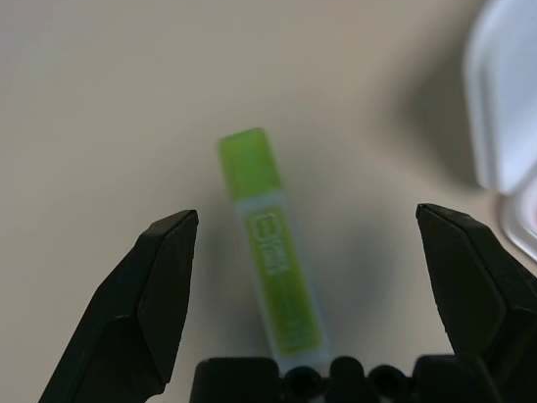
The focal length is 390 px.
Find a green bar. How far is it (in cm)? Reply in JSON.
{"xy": [268, 247], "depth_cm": 17.8}
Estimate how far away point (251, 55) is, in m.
0.21
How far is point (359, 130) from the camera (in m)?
0.19
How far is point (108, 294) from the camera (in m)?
0.08
